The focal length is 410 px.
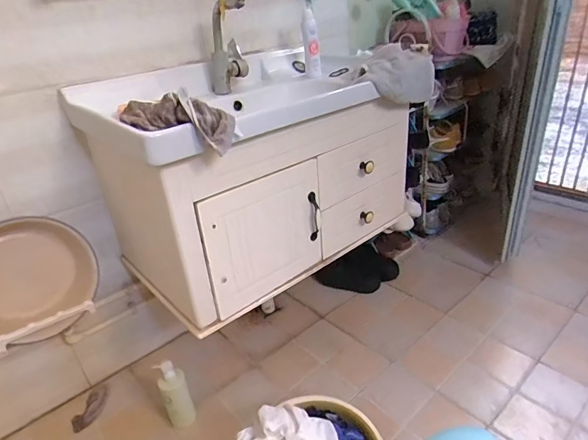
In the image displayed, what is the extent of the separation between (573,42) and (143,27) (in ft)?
4.998

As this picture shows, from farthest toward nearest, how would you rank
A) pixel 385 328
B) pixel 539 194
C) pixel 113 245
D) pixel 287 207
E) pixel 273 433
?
pixel 539 194 → pixel 385 328 → pixel 113 245 → pixel 287 207 → pixel 273 433

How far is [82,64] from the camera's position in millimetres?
996

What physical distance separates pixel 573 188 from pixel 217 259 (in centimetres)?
193.0

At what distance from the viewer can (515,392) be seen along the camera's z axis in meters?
1.134

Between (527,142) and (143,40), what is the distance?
3.998 feet

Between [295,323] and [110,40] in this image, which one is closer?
[110,40]

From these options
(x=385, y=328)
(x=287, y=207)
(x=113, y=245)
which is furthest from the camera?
(x=385, y=328)

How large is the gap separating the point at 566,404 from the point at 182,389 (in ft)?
3.340

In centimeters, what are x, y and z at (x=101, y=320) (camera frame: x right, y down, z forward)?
(-57.8, 30.2, 124.5)

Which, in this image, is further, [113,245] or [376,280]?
[376,280]

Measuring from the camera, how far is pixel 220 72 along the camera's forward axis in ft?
3.769

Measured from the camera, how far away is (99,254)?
113.8 centimetres

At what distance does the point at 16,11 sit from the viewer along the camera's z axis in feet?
2.886

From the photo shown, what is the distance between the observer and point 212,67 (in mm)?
1155

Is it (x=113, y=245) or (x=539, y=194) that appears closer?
(x=113, y=245)

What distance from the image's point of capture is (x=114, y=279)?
1.189 m

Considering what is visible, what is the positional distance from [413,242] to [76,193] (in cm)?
134.3

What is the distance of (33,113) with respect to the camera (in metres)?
0.963

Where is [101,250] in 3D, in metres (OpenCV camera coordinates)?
(-0.530, 0.083, 1.142)

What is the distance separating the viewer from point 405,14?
150.0 cm

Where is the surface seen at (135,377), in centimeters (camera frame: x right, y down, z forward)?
(-49.9, 49.9, 130.5)

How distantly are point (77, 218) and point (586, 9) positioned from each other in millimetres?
1843
